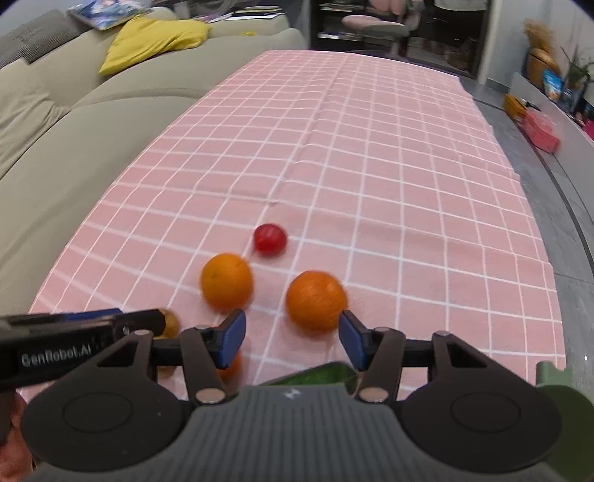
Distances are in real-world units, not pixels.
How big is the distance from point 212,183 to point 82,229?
186mm

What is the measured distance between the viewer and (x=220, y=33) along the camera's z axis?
3.306 ft

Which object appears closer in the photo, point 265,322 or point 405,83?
point 265,322

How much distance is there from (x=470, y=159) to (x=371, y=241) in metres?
0.250

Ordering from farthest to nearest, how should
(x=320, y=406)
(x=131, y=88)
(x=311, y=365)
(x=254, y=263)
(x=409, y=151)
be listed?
1. (x=131, y=88)
2. (x=409, y=151)
3. (x=254, y=263)
4. (x=311, y=365)
5. (x=320, y=406)

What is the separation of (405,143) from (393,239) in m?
0.190

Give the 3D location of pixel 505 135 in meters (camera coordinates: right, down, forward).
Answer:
(1.300, -0.705, 1.231)

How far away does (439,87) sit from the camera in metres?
0.539

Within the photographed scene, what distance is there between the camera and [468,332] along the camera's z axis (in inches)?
7.72

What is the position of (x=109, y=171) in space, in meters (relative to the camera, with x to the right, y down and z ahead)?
(-0.302, -0.128, 0.369)

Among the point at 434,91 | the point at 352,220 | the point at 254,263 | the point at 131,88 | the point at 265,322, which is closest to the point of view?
the point at 265,322

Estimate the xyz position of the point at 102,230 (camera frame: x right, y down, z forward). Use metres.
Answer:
(-0.233, -0.024, 0.280)

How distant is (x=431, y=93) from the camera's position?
50.2 centimetres

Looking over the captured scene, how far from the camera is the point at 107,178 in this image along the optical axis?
14.14 inches

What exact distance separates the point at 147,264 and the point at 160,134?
281 millimetres

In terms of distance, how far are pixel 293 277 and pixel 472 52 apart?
11.038ft

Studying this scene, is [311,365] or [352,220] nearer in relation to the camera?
[311,365]

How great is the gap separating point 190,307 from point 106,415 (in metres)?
0.184

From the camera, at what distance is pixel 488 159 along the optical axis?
0.347 meters

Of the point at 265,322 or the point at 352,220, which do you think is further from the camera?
the point at 352,220

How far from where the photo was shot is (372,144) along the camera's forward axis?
14.05 inches

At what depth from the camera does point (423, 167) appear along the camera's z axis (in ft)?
1.071

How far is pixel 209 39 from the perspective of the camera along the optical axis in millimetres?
924
